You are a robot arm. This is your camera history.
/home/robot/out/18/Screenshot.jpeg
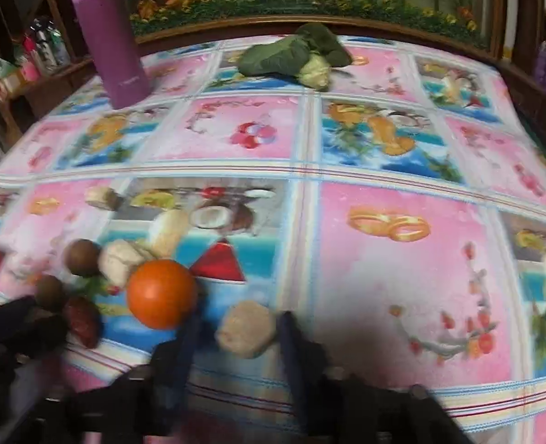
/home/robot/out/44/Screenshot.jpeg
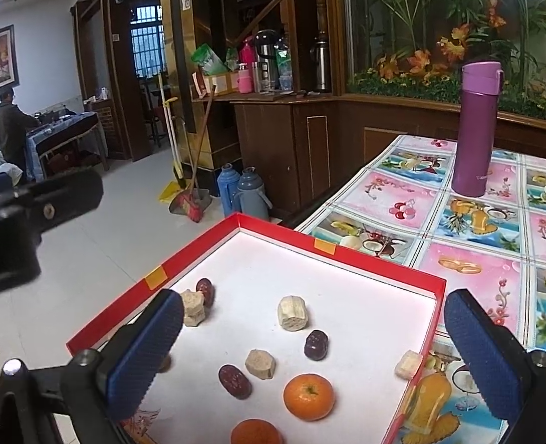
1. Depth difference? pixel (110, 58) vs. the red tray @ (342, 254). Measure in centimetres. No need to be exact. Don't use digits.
Two hundred fifty-nine centimetres.
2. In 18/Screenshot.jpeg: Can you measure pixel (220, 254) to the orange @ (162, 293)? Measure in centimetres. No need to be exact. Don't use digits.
Five centimetres.
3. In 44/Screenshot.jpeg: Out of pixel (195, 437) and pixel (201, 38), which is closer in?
Pixel (195, 437).
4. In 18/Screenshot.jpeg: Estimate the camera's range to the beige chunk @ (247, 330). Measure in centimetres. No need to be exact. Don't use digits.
Eleven centimetres.
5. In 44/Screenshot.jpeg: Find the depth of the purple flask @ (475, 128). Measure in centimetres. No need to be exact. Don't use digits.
Thirty-eight centimetres.
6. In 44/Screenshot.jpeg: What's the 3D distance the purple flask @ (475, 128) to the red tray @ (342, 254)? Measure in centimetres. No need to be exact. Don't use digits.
Thirty centimetres.
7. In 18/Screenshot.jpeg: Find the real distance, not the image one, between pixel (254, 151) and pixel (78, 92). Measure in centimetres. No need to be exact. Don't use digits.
Forty-five centimetres.
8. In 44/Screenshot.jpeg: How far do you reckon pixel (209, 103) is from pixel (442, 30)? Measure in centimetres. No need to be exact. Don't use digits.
One hundred forty centimetres.
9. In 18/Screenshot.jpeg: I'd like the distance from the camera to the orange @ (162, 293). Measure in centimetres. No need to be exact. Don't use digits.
Eleven centimetres.
